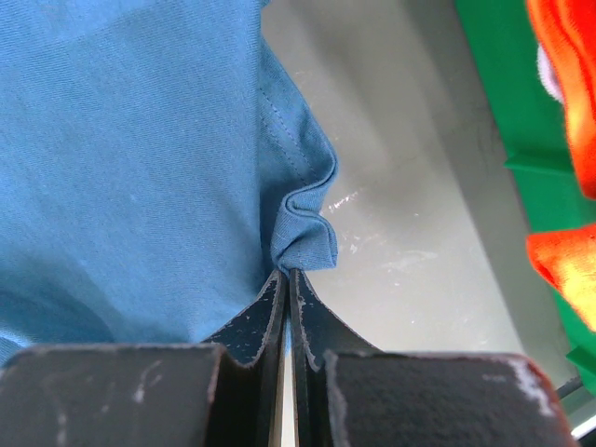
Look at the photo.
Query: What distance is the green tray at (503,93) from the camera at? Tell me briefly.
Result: Estimated at 14.6 centimetres.
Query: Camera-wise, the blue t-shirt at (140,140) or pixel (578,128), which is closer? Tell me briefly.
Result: The nearer one is pixel (578,128).
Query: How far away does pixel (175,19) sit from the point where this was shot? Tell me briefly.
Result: It's roughly 12.9 centimetres from the lens.
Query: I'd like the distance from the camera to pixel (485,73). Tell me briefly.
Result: Pixel (485,73) sits about 14.9 centimetres away.
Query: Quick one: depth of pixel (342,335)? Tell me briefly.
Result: Close to 8.2 centimetres.
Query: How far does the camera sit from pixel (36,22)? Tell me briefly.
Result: The depth is 12.0 centimetres.
